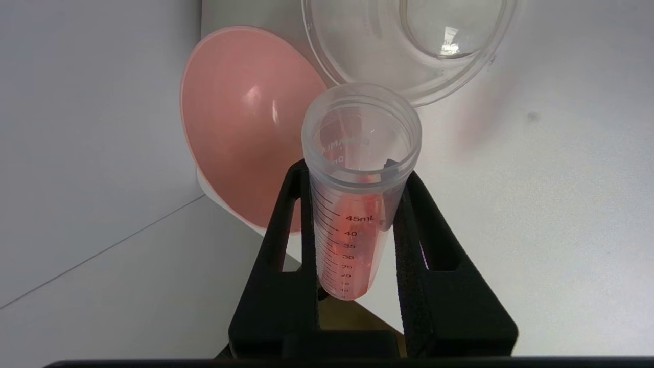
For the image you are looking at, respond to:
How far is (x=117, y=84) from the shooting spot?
0.886ft

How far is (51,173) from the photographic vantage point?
260mm

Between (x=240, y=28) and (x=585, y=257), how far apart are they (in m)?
0.269

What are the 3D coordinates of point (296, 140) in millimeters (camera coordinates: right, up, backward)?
(-24, 37, -296)

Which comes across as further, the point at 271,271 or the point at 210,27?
the point at 210,27

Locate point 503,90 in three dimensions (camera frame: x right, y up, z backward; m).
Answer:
(0.113, 0.057, -0.205)

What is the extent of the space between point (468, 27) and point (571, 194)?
4.90 inches

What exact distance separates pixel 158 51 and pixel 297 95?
131 mm

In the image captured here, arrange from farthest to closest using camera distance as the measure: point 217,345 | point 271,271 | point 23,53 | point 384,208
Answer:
point 217,345
point 23,53
point 384,208
point 271,271

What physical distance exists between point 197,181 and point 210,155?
15.2cm

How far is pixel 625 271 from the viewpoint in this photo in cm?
21.2

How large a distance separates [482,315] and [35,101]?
29.5 centimetres

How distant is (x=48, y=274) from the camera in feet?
0.970

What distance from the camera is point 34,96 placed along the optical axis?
0.226 metres

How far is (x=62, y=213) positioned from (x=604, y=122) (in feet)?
1.322

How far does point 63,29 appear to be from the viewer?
0.221m

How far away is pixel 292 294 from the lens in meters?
0.073

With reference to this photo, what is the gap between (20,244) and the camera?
26.5 cm

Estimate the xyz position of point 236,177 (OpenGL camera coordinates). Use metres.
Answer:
(-0.077, 0.004, -0.289)

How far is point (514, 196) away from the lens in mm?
228

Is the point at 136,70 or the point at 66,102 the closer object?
the point at 66,102

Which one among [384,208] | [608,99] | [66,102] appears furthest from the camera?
[66,102]
